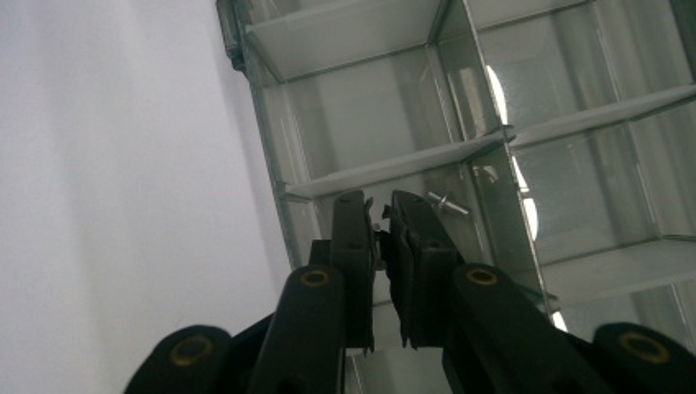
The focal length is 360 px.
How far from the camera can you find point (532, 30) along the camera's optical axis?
0.139 metres

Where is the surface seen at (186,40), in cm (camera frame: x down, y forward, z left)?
(-6.6, 14.9, 6.8)

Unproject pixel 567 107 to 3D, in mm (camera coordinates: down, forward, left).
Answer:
(-35, 138, -85)

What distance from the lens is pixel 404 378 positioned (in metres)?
0.138

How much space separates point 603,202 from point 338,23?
0.386 feet

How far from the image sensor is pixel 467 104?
0.131 metres

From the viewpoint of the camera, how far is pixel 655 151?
134 mm

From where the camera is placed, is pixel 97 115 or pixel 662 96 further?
pixel 97 115

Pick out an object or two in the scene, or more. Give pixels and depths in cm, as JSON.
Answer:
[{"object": "small silver screw", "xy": [447, 202], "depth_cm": 13.5}]

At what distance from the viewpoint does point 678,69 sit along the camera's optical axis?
5.30 inches

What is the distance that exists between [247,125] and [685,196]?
6.73 inches

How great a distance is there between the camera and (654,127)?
13.4 centimetres

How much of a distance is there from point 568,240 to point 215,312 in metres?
0.142

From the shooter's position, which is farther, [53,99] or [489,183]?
[53,99]

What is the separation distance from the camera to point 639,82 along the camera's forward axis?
136 mm

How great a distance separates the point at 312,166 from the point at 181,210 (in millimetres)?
58

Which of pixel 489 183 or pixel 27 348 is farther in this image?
pixel 27 348

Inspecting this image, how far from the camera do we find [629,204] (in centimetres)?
13.5
